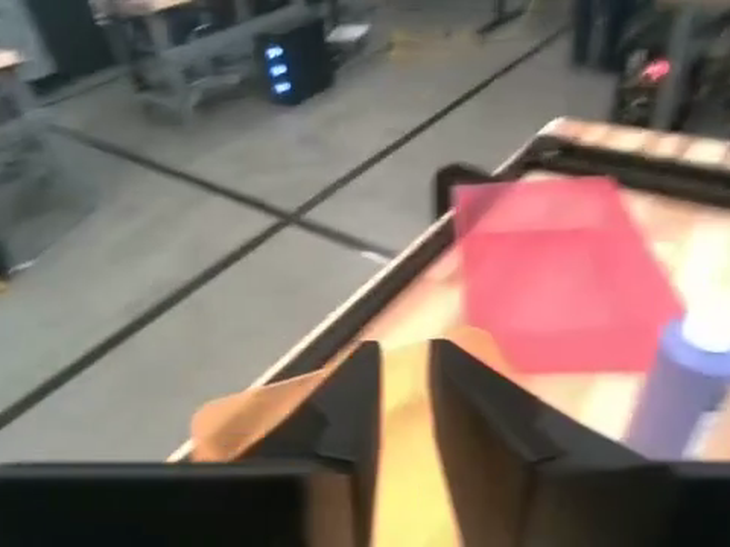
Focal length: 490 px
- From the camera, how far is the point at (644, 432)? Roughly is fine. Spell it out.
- Thirty-four centimetres.
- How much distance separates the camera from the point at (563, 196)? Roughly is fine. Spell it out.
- Sixty-one centimetres.
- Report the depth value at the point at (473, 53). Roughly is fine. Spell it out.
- Three hundred ninety-eight centimetres.
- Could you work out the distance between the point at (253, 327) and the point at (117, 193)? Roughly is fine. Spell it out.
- One hundred sixty-five centimetres.
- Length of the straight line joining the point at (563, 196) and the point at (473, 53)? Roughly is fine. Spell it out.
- Three hundred eighty-two centimetres.
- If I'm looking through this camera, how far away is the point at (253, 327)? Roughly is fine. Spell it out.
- One hundred eighty-five centimetres.
